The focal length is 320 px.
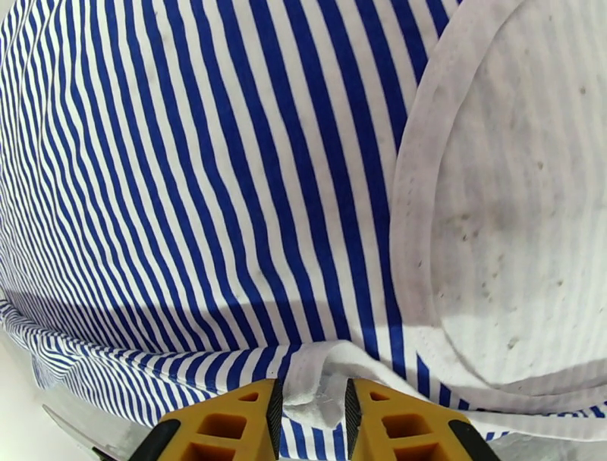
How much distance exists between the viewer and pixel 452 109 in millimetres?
75

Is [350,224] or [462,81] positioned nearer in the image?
[462,81]

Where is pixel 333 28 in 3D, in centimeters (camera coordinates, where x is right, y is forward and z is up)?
(0.6, 7.2, 5.5)

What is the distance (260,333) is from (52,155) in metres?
0.13

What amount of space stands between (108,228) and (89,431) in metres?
0.46

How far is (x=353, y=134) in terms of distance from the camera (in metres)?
0.08

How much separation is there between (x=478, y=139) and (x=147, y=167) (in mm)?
107

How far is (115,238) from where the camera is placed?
11.9 cm

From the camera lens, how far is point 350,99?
80 millimetres

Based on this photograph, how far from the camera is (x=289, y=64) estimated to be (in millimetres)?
79

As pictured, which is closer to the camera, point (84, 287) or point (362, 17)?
point (362, 17)

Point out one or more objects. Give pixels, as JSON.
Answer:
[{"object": "white neck band", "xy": [413, 227]}]

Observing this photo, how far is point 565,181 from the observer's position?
0.07 m

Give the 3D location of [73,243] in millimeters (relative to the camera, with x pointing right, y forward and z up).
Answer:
(-124, 128, -6)

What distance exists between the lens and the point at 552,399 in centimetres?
10.9

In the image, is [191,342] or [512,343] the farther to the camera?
[191,342]

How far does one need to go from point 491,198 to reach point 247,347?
0.11 m

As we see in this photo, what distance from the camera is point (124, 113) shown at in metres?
0.09
